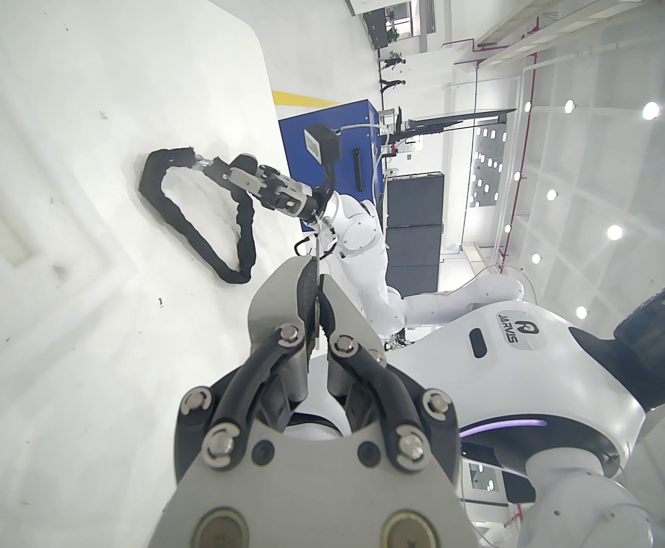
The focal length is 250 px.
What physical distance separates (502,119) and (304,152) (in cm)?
275.2

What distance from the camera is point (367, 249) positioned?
0.483m

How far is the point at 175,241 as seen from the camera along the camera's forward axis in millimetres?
323

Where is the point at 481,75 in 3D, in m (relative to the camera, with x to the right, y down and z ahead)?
(3.895, -4.833, 5.532)

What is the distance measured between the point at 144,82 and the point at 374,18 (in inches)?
274.05

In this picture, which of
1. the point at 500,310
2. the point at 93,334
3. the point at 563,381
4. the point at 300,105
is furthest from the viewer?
the point at 300,105

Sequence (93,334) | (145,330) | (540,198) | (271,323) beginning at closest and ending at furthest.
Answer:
(271,323)
(93,334)
(145,330)
(540,198)

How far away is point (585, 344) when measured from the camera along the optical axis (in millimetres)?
364

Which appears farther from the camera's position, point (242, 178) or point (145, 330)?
point (242, 178)

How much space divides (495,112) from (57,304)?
2.883 meters

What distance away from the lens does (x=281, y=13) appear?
79.22 inches

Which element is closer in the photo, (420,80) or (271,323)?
(271,323)

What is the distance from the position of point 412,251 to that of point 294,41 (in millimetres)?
2990

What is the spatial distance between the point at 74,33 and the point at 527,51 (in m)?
7.845

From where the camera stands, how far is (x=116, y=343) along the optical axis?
0.246 metres

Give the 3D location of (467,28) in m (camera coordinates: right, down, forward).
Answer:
(3.337, -5.573, 5.040)

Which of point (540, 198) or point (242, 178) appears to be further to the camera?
point (540, 198)

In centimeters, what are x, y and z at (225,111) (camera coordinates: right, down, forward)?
(-16.3, -29.2, 42.4)

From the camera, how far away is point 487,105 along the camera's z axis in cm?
572.6

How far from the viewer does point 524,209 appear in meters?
5.734

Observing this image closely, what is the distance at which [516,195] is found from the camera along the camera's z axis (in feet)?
18.985

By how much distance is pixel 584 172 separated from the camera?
4.042 m

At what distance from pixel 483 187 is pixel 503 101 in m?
2.097
